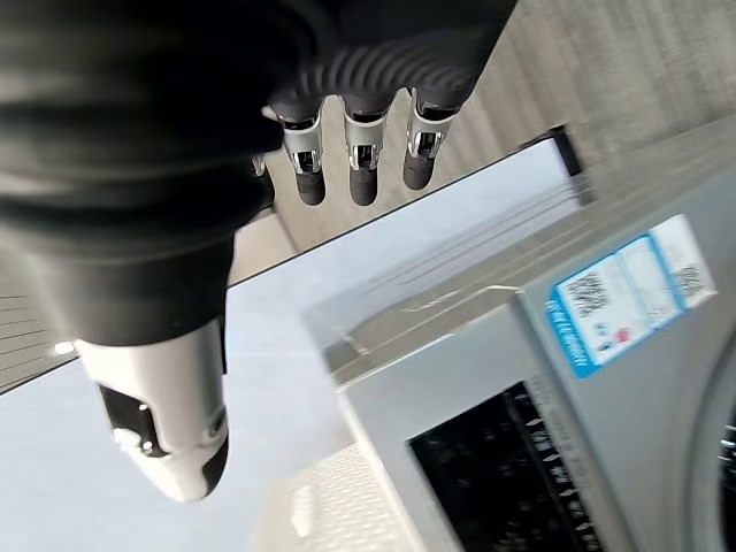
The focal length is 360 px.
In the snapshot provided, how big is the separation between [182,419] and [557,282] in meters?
0.273

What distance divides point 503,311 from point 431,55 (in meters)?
0.219

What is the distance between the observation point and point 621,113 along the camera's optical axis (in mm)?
665

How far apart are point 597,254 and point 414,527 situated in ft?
0.813

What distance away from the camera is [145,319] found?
6.5 centimetres

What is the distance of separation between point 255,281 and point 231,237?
2.224ft

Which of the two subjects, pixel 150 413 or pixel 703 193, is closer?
pixel 150 413

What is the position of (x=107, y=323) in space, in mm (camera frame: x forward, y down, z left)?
(65, 5, 43)

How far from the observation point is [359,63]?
78 mm

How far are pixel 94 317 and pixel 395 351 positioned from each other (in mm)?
227

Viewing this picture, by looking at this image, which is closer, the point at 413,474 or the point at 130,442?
the point at 130,442

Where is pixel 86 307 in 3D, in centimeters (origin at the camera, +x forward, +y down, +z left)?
(6.0, 0.2, 4.4)

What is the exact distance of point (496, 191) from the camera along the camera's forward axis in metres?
0.742

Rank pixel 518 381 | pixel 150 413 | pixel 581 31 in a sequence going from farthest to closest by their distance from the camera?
pixel 581 31 → pixel 518 381 → pixel 150 413

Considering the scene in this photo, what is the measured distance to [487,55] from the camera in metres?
0.090

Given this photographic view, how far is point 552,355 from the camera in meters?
0.273

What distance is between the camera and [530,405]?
10.65 inches

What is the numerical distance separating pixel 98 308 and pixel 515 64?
3.263ft

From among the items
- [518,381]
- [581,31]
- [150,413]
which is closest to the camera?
[150,413]

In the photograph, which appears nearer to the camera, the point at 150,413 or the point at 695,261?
the point at 150,413

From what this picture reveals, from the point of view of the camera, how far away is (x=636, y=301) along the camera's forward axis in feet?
0.919

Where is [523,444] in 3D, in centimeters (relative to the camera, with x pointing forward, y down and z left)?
(27.1, 11.2, -12.9)

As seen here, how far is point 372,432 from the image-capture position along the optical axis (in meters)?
0.265
